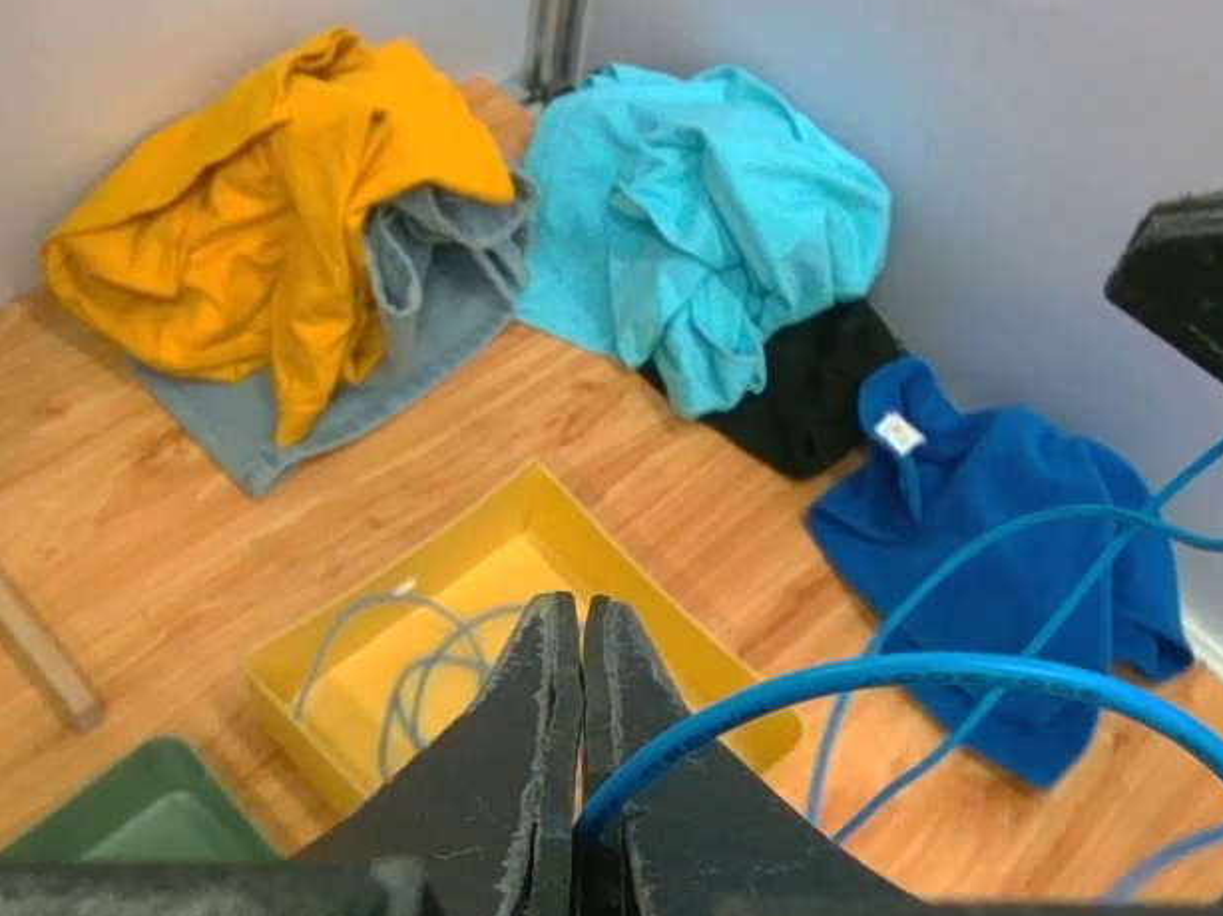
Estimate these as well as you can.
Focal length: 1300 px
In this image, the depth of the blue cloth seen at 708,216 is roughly 75.4 cm.
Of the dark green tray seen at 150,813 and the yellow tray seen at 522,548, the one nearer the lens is the dark green tray.
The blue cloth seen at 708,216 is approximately 21.7 cm in width.
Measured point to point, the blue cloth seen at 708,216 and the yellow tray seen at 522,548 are 22.3 cm apart.
